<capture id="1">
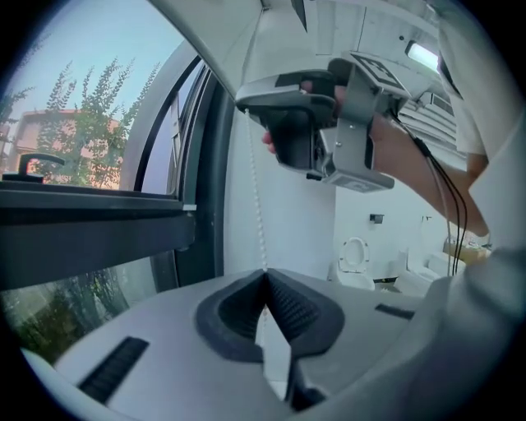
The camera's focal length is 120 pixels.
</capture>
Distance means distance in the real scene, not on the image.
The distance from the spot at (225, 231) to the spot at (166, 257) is 7.5 inches.
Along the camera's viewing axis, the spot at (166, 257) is 10.6 inches out.
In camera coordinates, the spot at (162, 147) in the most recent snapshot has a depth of 10.7 inches.
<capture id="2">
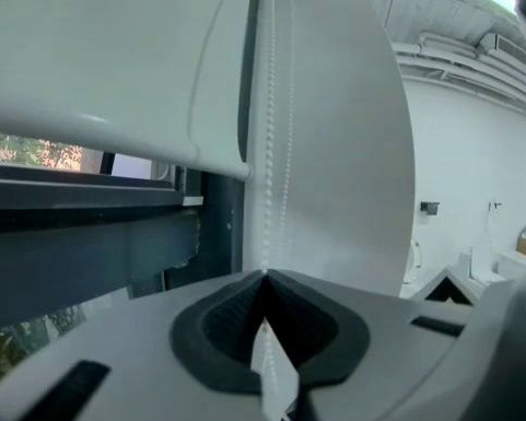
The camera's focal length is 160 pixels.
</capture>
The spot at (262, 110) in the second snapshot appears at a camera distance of 8.6 inches.
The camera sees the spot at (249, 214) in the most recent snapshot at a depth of 9.3 inches.
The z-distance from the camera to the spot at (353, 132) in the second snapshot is 7.2 inches.
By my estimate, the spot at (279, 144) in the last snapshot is 8.5 inches from the camera.
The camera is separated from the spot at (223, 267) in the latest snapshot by 8.5 inches.
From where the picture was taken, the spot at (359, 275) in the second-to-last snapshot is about 42.6 inches away.
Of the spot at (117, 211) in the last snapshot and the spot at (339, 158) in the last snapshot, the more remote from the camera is the spot at (339, 158) in the last snapshot.
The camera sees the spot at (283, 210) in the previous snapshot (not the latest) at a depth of 9.4 inches.
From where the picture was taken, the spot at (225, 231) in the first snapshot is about 10.6 inches away.
